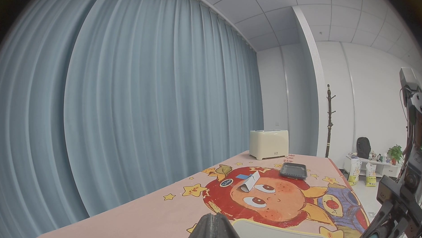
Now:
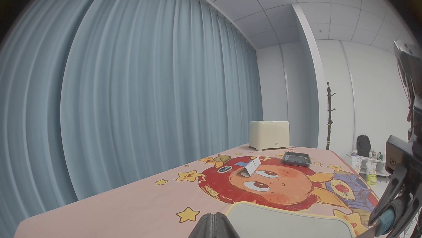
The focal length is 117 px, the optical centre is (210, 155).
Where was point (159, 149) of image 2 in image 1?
[163, 156]
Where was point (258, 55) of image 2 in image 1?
[259, 57]
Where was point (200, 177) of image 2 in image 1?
[204, 192]
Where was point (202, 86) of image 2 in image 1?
[203, 92]
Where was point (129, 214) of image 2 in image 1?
[145, 231]
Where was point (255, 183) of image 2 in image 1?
[254, 199]
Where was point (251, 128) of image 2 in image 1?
[251, 137]
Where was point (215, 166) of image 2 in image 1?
[217, 179]
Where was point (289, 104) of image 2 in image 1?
[290, 106]
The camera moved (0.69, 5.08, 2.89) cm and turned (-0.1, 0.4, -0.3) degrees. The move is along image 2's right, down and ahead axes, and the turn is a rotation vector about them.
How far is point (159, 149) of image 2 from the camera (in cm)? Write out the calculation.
Match in image 1: (163, 156)
Lens distortion: small
With the camera's turn undone = (163, 156) rotated by (0.1, -0.4, 0.3) degrees = (162, 156)
Shift in y = 156 - 149 = 7 px, too small to triangulate
Depth ≈ 84.0 cm
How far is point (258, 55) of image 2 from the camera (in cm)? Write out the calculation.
Match in image 1: (259, 57)
Lens distortion: too large to triangulate
Depth ≈ 223.4 cm
